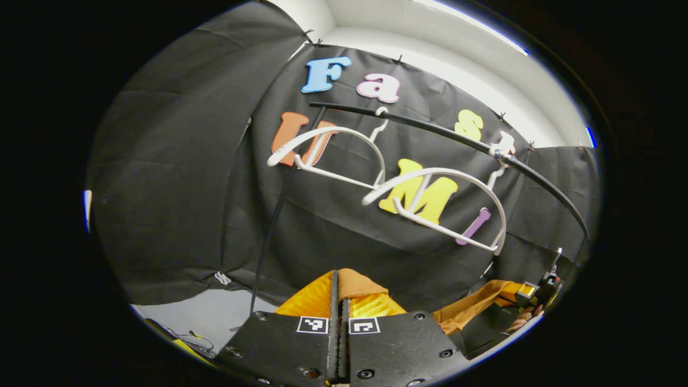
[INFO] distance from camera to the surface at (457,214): 678 mm
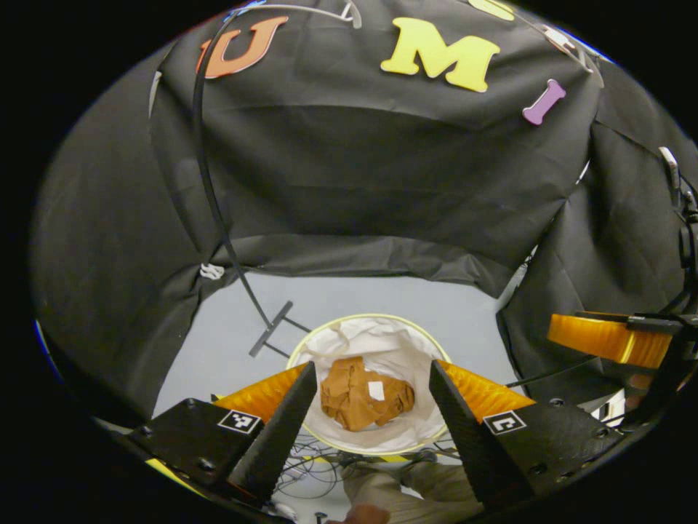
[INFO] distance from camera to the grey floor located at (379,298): 864 mm
